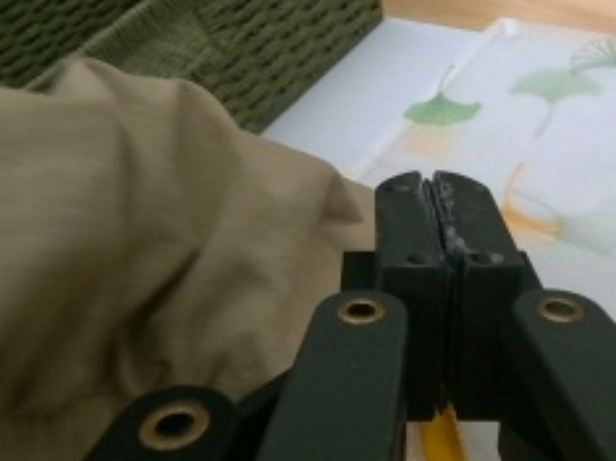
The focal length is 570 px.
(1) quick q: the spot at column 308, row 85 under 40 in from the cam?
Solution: yes
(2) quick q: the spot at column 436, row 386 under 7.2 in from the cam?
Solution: yes
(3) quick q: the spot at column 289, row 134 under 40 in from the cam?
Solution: yes
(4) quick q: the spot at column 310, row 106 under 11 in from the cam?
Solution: no
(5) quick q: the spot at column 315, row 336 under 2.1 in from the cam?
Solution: no
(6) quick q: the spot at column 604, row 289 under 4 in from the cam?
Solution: no
